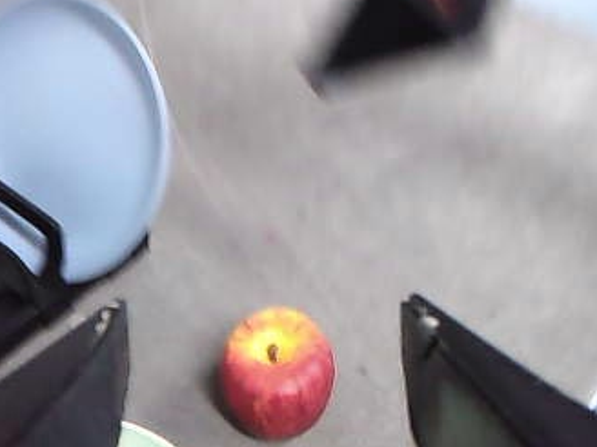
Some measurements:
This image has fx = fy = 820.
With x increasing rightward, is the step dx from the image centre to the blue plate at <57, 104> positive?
no

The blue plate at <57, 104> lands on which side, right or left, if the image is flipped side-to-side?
right

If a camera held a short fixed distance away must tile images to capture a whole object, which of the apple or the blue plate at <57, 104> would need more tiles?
the blue plate

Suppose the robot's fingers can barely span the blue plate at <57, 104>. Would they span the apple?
yes

